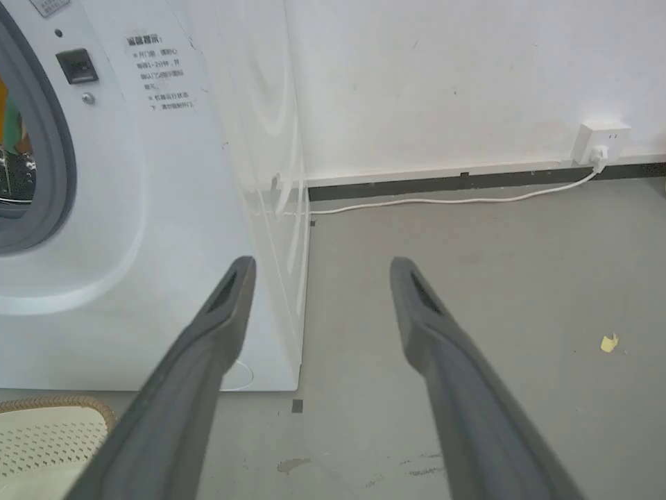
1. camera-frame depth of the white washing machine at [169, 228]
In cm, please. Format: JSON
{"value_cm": 29.5}
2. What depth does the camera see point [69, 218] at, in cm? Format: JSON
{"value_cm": 31.4}
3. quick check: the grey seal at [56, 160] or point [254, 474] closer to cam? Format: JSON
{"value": "grey seal at [56, 160]"}
